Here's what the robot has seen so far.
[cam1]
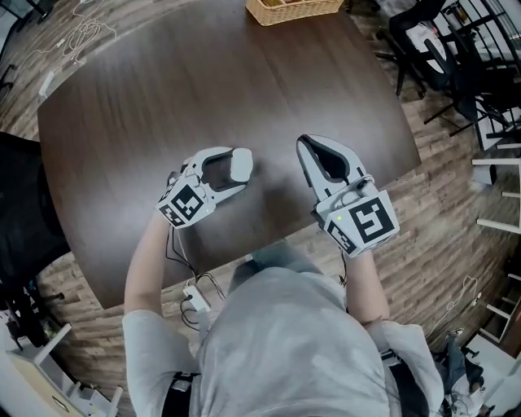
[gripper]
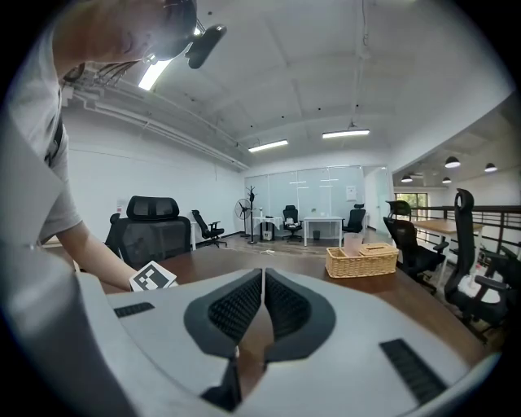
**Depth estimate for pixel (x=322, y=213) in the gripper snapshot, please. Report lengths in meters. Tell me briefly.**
I'd say 3.42 m.

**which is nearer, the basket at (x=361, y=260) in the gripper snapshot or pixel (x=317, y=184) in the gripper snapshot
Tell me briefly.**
The basket at (x=361, y=260) in the gripper snapshot sits closer.

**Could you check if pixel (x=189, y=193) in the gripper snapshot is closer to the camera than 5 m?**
Yes

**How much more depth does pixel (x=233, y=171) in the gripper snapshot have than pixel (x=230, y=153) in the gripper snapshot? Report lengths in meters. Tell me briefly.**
0.61 m farther.

